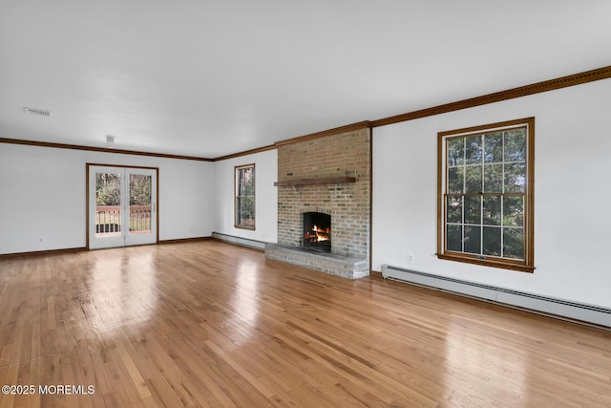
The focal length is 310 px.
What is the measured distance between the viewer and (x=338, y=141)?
18.2 ft

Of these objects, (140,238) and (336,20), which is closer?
(336,20)

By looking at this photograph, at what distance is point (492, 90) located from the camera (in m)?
3.60

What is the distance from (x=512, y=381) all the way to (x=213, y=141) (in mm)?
6291

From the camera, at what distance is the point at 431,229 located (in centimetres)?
433

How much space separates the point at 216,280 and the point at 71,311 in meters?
1.83

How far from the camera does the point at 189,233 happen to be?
914 centimetres

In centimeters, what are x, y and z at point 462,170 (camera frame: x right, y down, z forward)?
(211, -45, 413)

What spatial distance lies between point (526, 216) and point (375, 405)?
9.35 feet

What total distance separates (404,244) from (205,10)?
388 centimetres

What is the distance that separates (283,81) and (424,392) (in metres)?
3.07

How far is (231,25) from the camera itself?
89.0 inches

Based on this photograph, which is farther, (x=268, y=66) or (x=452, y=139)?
(x=452, y=139)

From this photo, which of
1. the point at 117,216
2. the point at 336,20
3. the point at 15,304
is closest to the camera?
the point at 336,20

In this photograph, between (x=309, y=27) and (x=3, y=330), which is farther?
(x=3, y=330)

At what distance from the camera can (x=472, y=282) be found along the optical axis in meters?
3.91

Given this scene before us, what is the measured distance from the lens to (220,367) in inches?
92.2

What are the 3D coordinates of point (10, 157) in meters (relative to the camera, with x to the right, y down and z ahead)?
(-6.23, -0.99, 6.49)

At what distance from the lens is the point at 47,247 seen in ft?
22.7

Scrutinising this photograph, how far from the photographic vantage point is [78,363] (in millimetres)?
2383

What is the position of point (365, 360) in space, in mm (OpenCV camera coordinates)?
(473, 1241, 2441)

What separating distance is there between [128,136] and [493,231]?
648cm

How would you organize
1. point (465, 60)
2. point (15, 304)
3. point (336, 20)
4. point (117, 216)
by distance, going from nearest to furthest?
point (336, 20) < point (465, 60) < point (15, 304) < point (117, 216)
